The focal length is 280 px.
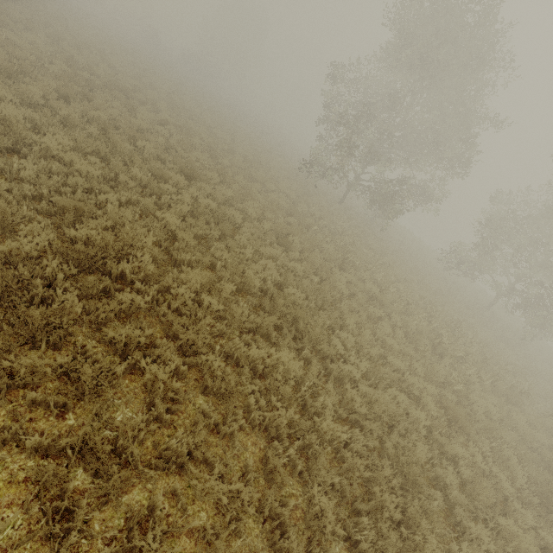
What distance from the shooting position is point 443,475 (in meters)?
5.67

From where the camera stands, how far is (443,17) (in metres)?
15.8

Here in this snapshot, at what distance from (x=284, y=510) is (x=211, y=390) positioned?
1.89 metres

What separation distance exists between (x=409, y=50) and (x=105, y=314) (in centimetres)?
2093

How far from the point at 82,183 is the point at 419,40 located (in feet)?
66.2

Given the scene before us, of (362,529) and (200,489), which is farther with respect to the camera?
(362,529)

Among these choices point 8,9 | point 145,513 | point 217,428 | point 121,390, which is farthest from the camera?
point 8,9

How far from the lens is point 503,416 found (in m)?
8.82

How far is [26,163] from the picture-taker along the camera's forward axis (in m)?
5.96

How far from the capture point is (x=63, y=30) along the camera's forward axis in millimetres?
17547

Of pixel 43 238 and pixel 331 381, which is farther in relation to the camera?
pixel 331 381

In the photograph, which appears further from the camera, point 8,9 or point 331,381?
point 8,9

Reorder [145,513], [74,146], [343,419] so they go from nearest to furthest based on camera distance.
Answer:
[145,513] → [343,419] → [74,146]

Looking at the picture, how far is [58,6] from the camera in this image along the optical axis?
24.9 metres

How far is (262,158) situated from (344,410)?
18966 mm

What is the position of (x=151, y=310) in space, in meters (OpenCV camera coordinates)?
(-2.34, 0.64, 5.19)

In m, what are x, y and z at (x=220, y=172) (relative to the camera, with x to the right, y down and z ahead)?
(-2.55, -4.77, 12.67)

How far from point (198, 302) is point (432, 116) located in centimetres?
2092

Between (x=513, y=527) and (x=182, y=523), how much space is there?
6034mm

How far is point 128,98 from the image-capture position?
1514 cm

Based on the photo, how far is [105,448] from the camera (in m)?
3.09
